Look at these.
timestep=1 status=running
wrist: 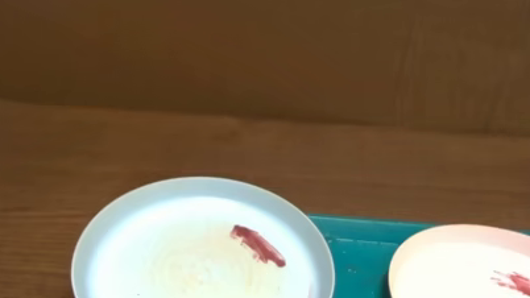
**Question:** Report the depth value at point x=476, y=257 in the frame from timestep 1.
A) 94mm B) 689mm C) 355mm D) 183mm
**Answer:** C) 355mm

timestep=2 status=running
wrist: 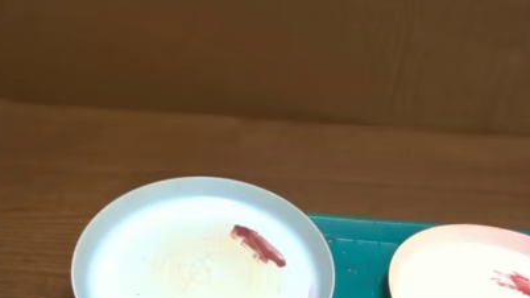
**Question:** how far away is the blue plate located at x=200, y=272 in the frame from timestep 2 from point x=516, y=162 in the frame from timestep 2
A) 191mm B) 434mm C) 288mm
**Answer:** B) 434mm

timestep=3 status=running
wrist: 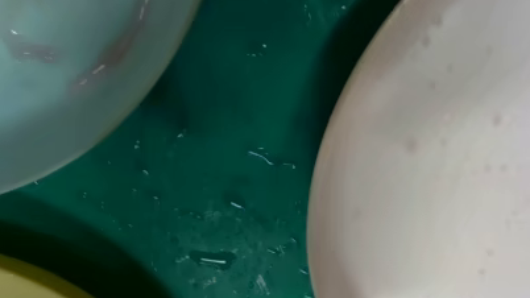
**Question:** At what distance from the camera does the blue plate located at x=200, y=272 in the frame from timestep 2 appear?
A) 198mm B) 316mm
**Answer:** B) 316mm

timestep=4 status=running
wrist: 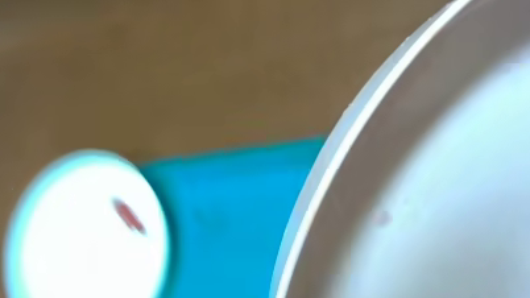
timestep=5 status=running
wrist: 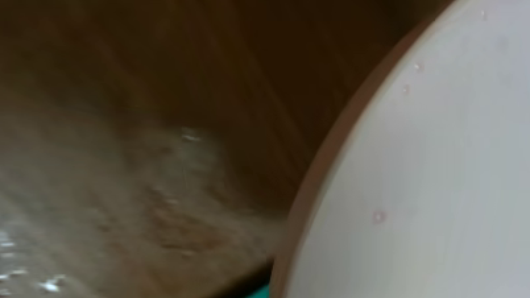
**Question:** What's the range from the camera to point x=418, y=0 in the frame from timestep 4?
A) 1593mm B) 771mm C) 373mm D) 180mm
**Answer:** C) 373mm

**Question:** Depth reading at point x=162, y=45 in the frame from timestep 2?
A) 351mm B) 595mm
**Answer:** B) 595mm

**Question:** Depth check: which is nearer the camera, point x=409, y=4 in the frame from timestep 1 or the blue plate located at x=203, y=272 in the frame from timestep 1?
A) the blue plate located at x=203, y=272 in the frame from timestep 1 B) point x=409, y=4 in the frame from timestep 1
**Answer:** A) the blue plate located at x=203, y=272 in the frame from timestep 1

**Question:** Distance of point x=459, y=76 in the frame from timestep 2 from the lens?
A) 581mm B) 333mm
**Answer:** A) 581mm

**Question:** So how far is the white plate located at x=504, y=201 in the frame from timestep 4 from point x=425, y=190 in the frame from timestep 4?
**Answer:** 23mm

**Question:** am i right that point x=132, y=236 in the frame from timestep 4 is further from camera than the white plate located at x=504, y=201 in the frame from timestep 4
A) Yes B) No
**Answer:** A) Yes

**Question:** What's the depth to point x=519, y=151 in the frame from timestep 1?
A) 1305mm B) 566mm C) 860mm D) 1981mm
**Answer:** B) 566mm

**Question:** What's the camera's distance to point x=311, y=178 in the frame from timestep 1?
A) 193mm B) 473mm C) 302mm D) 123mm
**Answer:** B) 473mm

